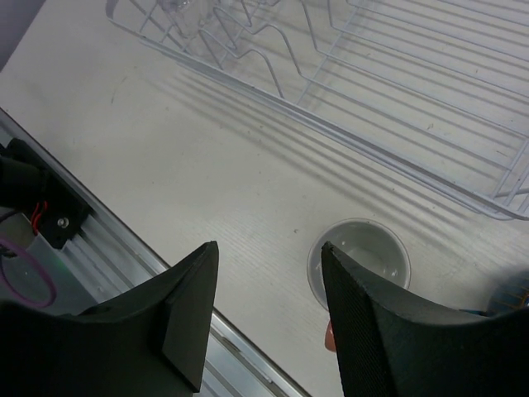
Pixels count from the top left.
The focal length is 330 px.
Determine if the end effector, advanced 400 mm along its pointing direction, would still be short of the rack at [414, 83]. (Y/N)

N

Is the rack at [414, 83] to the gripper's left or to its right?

right

